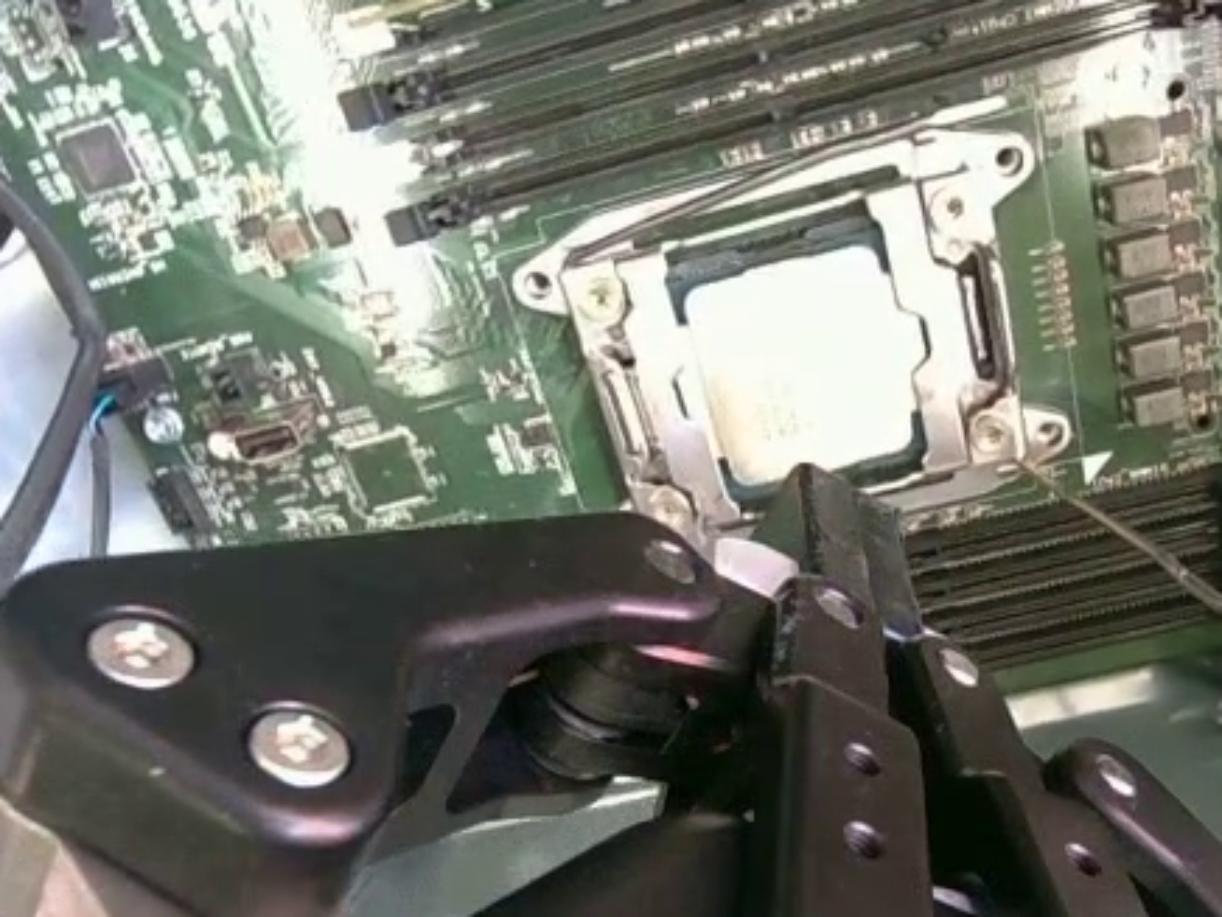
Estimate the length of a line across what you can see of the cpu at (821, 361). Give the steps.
Physical size ≈ 4.5 cm
Endpoints: (702, 389), (924, 339)
Size in the image = √((924 - 702)² + (389 - 339)²) = 228 px
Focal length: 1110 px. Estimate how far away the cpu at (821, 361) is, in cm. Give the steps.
Depth = focal length × physical size / size in the image = 1110 × 4.5 / 228 = 21.9 cm
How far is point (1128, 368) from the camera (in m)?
0.226
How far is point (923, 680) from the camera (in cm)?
12.5
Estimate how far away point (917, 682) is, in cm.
12.5
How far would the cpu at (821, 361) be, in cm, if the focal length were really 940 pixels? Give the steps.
Depth = focal length × physical size / size in the image = 940 × 4.5 / 228 = 18.6 cm
